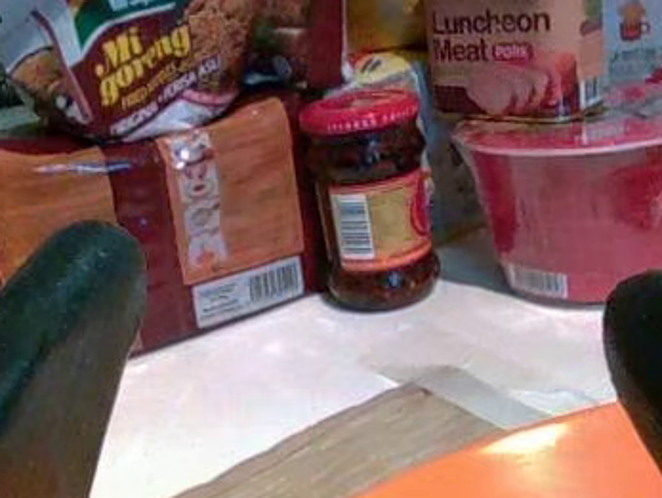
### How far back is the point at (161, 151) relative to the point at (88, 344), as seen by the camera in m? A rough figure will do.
0.30

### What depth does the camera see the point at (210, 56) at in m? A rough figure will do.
0.38

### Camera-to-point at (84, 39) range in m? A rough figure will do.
0.36

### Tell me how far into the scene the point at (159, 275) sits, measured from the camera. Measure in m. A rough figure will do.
0.39

